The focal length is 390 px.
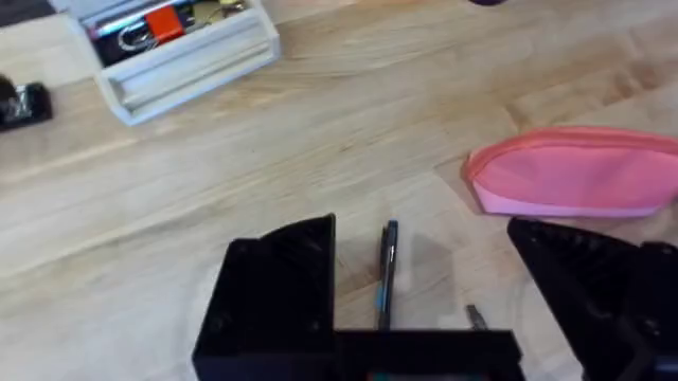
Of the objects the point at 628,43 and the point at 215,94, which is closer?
the point at 215,94

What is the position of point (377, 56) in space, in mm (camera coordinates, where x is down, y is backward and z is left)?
(-165, -462, -50)

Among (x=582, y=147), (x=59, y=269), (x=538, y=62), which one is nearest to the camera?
(x=582, y=147)

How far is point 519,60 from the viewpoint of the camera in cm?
47.6

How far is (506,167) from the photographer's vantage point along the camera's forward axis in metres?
0.38

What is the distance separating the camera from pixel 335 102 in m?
0.44

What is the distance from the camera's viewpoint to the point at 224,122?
429 mm

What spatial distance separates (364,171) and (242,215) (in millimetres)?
141

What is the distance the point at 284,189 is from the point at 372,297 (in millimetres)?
147

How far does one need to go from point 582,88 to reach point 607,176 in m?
0.15

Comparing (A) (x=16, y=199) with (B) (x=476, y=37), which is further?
(B) (x=476, y=37)

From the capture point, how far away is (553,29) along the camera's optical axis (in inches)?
19.32

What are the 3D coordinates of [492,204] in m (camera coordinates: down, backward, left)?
(0.011, -0.411, -0.166)

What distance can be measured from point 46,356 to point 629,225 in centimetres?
62.2

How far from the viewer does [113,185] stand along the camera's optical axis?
0.40 meters

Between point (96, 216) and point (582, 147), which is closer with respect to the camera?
point (582, 147)

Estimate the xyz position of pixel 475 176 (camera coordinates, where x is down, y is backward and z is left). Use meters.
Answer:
(-0.019, -0.401, -0.145)

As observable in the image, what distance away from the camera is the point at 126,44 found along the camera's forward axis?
1.329 ft

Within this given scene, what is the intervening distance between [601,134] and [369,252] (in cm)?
24.8

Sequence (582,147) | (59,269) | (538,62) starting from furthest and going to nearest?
(538,62)
(59,269)
(582,147)

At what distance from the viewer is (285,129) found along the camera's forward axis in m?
0.43

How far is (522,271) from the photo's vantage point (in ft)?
1.36

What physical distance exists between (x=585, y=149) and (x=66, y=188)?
513 mm
